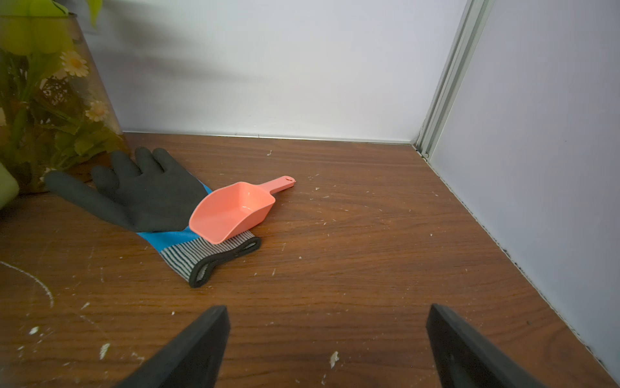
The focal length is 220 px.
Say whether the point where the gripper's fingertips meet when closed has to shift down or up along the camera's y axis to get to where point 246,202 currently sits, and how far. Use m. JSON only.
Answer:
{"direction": "up", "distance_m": 0.043}

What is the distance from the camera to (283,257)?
0.785 feet

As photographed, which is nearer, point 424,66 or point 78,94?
point 78,94

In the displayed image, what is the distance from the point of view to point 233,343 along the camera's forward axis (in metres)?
0.171

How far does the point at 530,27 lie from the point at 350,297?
0.421 m

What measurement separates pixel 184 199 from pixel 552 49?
50.2 centimetres

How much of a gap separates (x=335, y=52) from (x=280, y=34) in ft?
0.330

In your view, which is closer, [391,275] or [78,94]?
[391,275]

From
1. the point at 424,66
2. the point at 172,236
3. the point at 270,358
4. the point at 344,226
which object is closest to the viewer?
the point at 270,358

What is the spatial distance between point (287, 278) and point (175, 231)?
0.134 meters

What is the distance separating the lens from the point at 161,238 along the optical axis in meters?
0.231

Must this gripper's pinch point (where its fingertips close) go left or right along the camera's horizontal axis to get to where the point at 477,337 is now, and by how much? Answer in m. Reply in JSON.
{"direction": "right", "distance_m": 0.050}

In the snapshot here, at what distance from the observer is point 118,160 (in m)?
0.309

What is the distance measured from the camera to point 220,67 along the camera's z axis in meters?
0.397

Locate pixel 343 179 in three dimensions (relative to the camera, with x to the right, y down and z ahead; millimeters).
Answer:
(44, -25, 376)

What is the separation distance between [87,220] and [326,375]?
1.033ft

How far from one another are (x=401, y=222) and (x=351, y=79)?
0.912 feet

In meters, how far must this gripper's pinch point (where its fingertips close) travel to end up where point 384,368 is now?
0.114

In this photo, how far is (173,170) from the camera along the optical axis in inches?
12.18

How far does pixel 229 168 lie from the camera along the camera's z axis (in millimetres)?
369

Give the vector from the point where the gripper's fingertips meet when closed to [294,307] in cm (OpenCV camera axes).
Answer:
(-2.2, 4.5, 10.4)

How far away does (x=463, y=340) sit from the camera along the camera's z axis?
67mm

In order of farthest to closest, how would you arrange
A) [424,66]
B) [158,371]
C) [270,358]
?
1. [424,66]
2. [270,358]
3. [158,371]

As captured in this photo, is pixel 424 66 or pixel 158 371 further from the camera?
pixel 424 66

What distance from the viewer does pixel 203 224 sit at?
0.737 feet

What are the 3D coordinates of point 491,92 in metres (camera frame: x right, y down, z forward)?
(0.289, -0.160, 0.363)

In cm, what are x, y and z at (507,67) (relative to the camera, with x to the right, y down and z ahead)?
(29.4, -18.6, 33.7)
